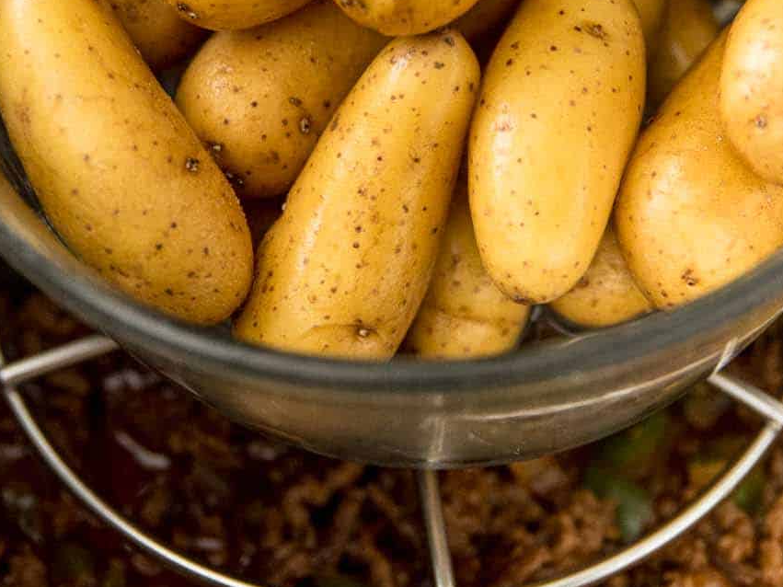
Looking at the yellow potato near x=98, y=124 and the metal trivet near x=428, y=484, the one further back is the metal trivet.
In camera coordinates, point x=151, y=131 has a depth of 37cm.
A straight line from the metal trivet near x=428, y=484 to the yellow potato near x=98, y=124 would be 10cm long.
